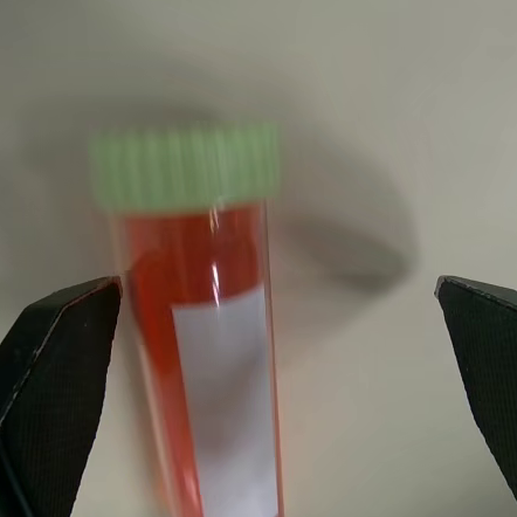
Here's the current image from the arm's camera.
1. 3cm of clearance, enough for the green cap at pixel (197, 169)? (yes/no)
Yes.
